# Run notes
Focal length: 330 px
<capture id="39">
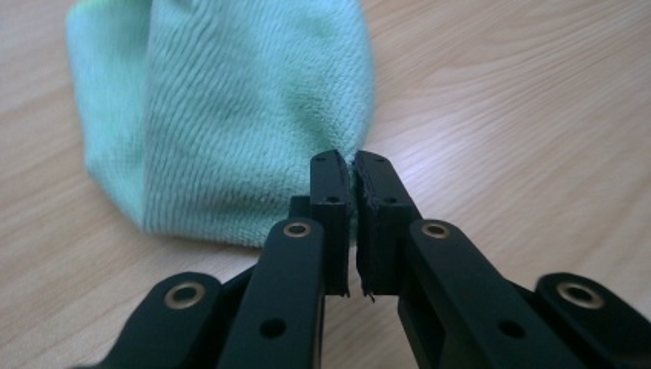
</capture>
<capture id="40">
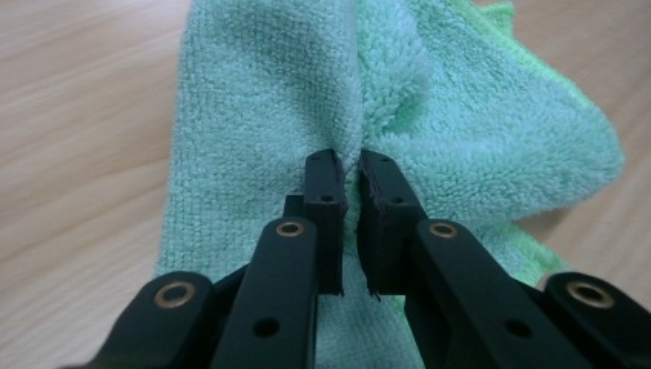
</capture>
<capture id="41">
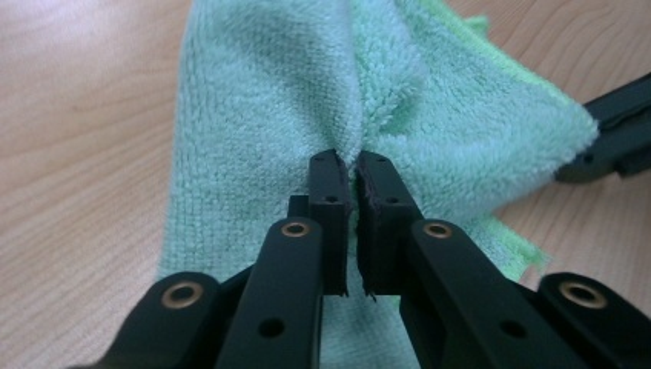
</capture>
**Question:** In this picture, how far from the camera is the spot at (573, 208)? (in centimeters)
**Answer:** That's 14 centimeters.

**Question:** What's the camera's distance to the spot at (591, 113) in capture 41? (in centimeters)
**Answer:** The depth is 11 centimeters.

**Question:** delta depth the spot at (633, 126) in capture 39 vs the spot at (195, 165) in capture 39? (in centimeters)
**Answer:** It's 7 centimeters deeper.

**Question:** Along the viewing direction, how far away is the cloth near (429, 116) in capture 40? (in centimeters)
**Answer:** Maybe 12 centimeters.

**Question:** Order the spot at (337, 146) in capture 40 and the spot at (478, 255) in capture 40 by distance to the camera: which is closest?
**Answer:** The spot at (478, 255) in capture 40 is nearer.

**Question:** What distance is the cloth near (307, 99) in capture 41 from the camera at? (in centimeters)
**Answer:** The camera is 11 centimeters from the cloth near (307, 99) in capture 41.

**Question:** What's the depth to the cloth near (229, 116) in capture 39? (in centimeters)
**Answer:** About 10 centimeters.

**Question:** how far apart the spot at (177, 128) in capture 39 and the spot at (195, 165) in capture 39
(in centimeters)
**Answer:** About 1 centimeter.

